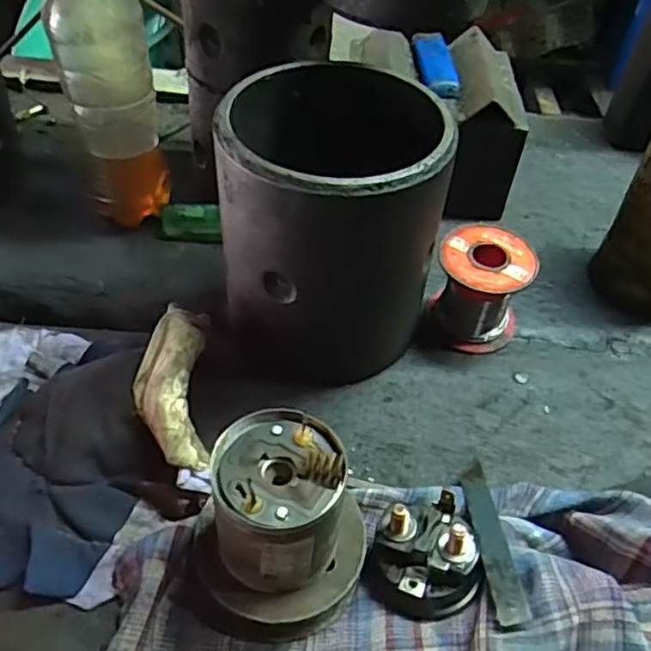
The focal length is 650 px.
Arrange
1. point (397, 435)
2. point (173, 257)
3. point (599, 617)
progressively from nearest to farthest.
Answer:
1. point (599, 617)
2. point (397, 435)
3. point (173, 257)

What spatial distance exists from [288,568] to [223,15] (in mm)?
291

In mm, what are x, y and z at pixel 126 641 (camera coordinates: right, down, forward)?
(-75, 119, 246)

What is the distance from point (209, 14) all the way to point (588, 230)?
299 millimetres

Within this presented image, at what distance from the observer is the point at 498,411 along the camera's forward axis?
35.2cm

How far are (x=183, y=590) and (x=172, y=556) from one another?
16mm

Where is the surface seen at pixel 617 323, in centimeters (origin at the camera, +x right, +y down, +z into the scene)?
(18.1, -0.1, 40.3)

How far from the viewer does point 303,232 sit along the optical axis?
285 millimetres

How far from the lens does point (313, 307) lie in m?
0.32

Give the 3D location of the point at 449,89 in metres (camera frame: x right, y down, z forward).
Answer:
(0.084, -0.159, 0.439)

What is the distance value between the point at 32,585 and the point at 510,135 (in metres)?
0.37

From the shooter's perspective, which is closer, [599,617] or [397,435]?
[599,617]

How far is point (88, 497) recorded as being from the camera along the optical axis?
0.30 m

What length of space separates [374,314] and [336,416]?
58 mm

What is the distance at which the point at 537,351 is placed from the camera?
1.262 feet

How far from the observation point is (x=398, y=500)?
1.003 feet

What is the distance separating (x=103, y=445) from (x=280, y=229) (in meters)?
0.13

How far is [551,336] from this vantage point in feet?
1.29

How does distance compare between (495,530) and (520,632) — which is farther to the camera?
(495,530)

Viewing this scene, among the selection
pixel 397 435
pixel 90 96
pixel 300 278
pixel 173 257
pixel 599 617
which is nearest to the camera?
pixel 599 617

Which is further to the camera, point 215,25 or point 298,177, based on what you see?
point 215,25

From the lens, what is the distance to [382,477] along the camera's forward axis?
0.33 meters

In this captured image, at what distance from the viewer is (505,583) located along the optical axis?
0.26 metres
